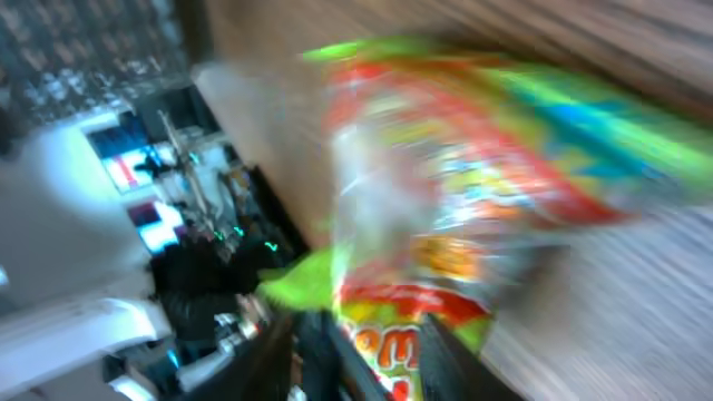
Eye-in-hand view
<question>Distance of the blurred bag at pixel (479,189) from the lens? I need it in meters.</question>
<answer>Approx. 0.102m</answer>
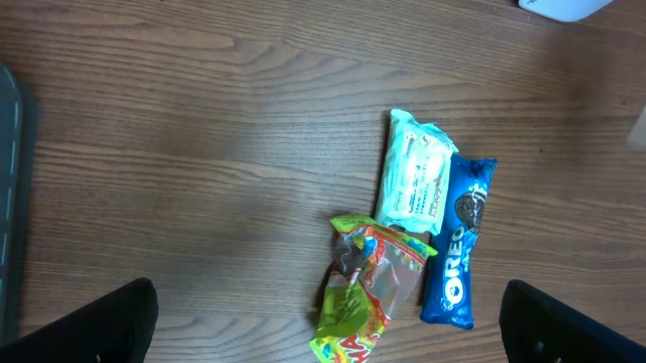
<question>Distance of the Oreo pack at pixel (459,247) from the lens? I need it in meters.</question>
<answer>Approx. 0.349m</answer>
